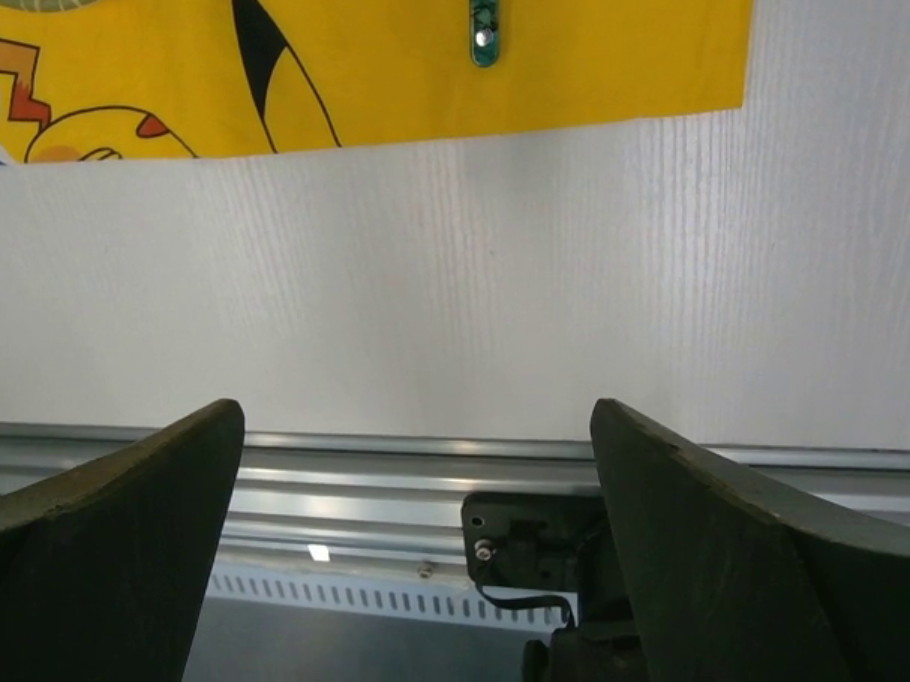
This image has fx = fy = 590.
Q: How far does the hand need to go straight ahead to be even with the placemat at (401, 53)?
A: 18.2 cm.
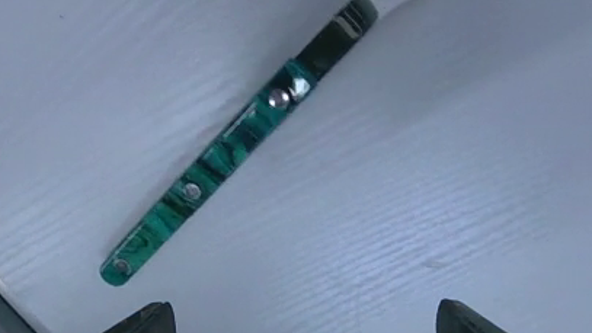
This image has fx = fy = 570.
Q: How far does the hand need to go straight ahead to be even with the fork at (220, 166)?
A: 6.3 cm.
